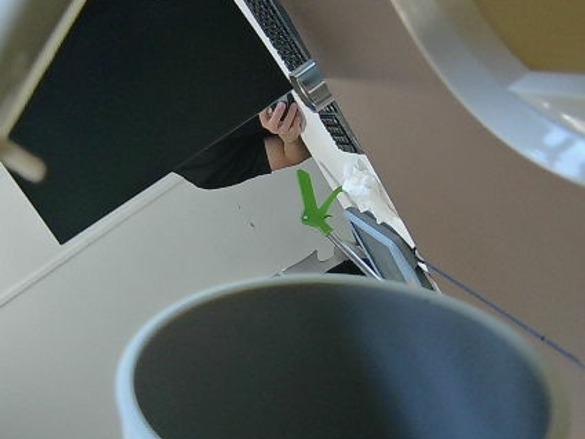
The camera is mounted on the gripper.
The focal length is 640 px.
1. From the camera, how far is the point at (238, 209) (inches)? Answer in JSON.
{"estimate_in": 108.8}
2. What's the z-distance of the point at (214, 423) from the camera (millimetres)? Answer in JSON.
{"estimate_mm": 146}
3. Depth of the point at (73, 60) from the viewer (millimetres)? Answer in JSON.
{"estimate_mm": 691}
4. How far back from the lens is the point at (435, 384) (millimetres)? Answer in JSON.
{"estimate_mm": 149}
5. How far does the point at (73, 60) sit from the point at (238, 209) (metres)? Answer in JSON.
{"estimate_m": 2.076}
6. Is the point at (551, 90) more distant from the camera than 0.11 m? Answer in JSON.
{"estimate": true}
